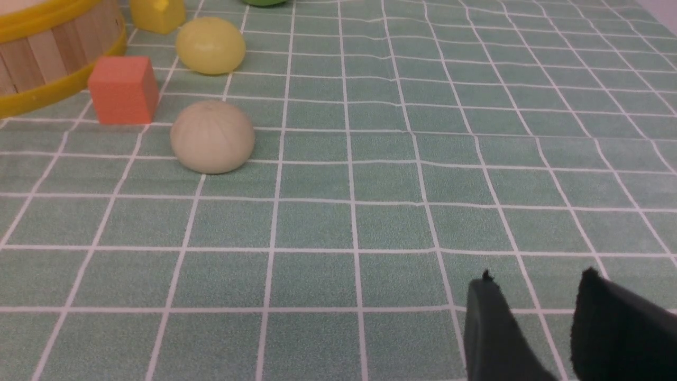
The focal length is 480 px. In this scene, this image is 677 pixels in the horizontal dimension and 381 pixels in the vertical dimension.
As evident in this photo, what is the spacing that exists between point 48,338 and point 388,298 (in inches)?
6.46

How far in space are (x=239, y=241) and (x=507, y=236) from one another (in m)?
0.158

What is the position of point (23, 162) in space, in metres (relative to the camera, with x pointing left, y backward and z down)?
(0.213, -0.315, -0.024)

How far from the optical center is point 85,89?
380 millimetres

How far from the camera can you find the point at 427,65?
17.55 inches

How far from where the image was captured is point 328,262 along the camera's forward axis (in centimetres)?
26.8

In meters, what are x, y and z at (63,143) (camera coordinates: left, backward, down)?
(0.197, -0.332, -0.039)

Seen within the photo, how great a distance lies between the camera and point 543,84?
432 millimetres

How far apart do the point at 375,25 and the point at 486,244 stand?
307 millimetres

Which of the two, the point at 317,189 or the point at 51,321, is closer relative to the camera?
the point at 51,321

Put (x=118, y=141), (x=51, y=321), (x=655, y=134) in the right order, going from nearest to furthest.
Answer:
(x=51, y=321) → (x=118, y=141) → (x=655, y=134)

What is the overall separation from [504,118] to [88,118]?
318 millimetres

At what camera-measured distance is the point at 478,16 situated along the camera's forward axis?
535 mm

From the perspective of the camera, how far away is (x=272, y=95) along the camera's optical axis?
1.290 feet

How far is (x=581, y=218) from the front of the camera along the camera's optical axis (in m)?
0.304

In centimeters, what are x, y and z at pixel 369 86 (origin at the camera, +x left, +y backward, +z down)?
(-1.8, -41.2, -9.7)

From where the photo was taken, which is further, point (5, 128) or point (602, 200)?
point (5, 128)

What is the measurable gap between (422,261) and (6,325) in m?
0.211

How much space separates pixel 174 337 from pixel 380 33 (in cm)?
37.0

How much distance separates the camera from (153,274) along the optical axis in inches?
10.06

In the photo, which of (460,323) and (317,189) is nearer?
(460,323)

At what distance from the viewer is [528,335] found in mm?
239

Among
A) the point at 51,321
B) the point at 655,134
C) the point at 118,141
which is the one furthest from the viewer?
the point at 655,134
